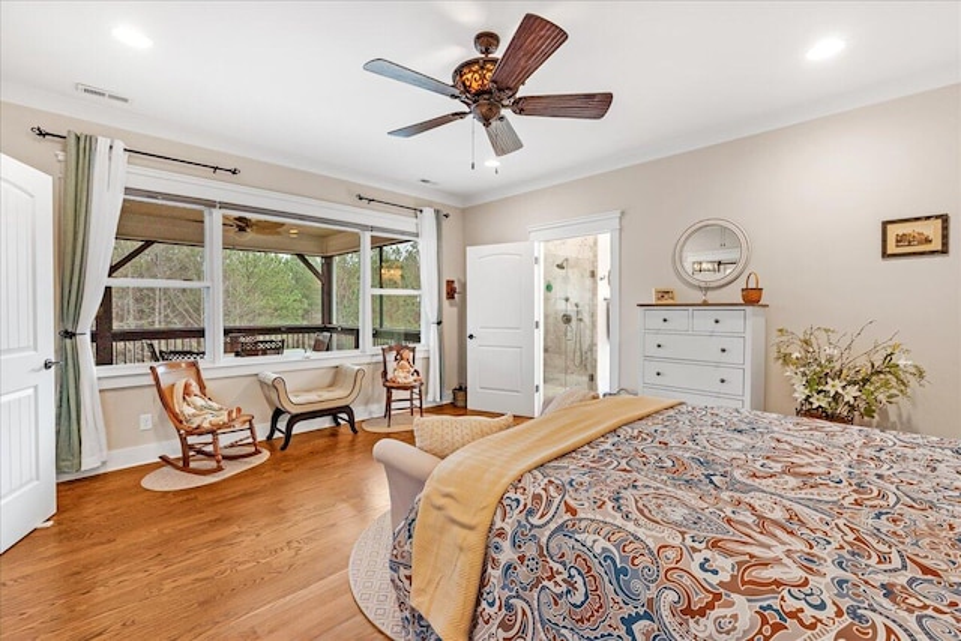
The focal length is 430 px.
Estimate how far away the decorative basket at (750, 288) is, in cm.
322.5
